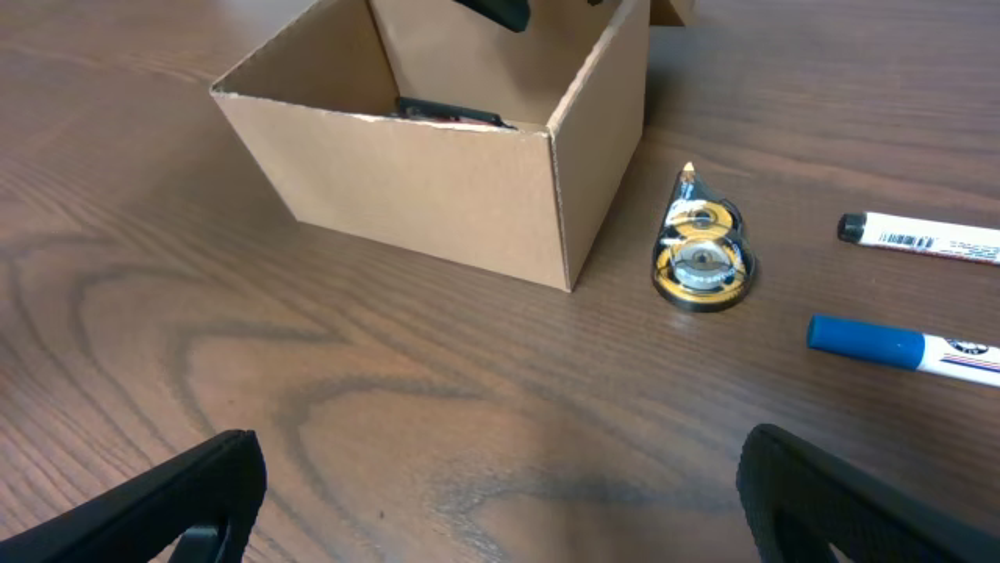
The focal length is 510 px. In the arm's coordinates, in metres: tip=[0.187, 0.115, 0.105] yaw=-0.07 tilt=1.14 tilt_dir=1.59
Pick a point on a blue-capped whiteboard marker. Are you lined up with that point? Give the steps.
Blue-capped whiteboard marker: at (894, 346)
Where the gripper would land if it went straight down: below the picture
Error right in the picture ≈ 0.142 m
Error up in the picture ≈ 0.076 m
Picture right, in the arm's axes = (cos(yaw), sin(yaw)) = (cos(-0.07), sin(-0.07)) = (0.998, -0.070)
Picture up, in the arm's axes = (-sin(yaw), cos(yaw)) = (0.070, 0.998)
Move = error right × picture right + error up × picture up = 0.142 × (0.998, -0.070) + 0.076 × (0.070, 0.998) = (0.147, 0.066) m
New position = tip + move = (0.187, 0.115) + (0.147, 0.066) = (0.334, 0.181) m
Distance to move = √(0.147² + 0.066²) = 0.161 m
Lined up (within 0.02 m)? 0.161 ≥ 0.02, so no
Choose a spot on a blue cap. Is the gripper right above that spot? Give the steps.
Blue cap: at (863, 341)
Where the gripper would land if it went straight down: below the picture
Error right in the picture ≈ 0.132 m
Error up in the picture ≈ 0.079 m
Picture right, in the arm's axes = (cos(yaw), sin(yaw)) = (cos(-0.07), sin(-0.07)) = (0.998, -0.070)
Picture up, in the arm's axes = (-sin(yaw), cos(yaw)) = (0.070, 0.998)
Move = error right × picture right + error up × picture up = 0.132 × (0.998, -0.070) + 0.079 × (0.070, 0.998) = (0.137, 0.070) m
New position = tip + move = (0.187, 0.115) + (0.137, 0.070) = (0.324, 0.185) m
Distance to move = √(0.137² + 0.070²) = 0.154 m
Lined up (within 0.02 m)? 0.154 ≥ 0.02, so no
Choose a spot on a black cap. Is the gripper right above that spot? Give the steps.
Black cap: at (852, 219)
Where the gripper would land if it went straight down: below the picture
Error right in the picture ≈ 0.154 m
Error up in the picture ≈ 0.145 m
Picture right, in the arm's axes = (cos(yaw), sin(yaw)) = (cos(-0.07), sin(-0.07)) = (0.998, -0.070)
Picture up, in the arm's axes = (-sin(yaw), cos(yaw)) = (0.070, 0.998)
Move = error right × picture right + error up × picture up = 0.154 × (0.998, -0.070) + 0.145 × (0.070, 0.998) = (0.164, 0.134) m
New position = tip + move = (0.187, 0.115) + (0.164, 0.134) = (0.351, 0.249) m
Distance to move = √(0.164² + 0.134²) = 0.212 m
Lined up (within 0.02 m)? 0.212 ≥ 0.02, so no
